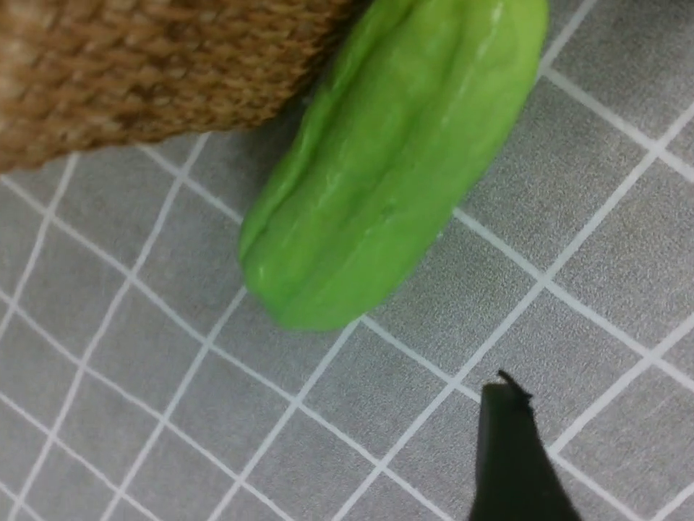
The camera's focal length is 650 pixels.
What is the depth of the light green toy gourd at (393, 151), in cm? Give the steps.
Real size ~ 4.5 cm
Opposite edges: (311, 103), (464, 192)
Size in pixels = sqrt((464 - 311)**2 + (192 - 103)**2) = 177 px
Depth = focal length * real size / size in pixels = 650 * 4.5 / 177 = 16.5 cm
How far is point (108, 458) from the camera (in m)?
0.28
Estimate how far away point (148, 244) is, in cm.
24.1
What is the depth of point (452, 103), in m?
0.15
